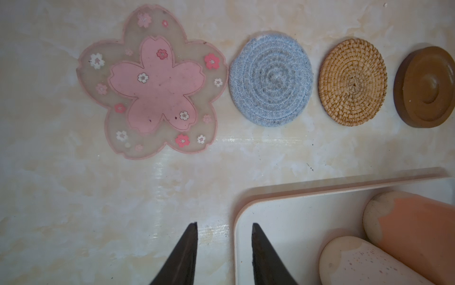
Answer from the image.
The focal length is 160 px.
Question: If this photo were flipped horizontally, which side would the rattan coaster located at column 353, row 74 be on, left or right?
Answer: left

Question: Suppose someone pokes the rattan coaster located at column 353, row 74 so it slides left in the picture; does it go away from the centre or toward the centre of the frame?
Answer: toward the centre

